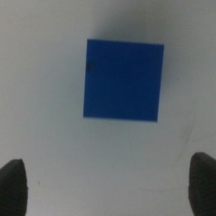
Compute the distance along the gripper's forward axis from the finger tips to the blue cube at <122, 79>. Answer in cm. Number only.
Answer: 6.5
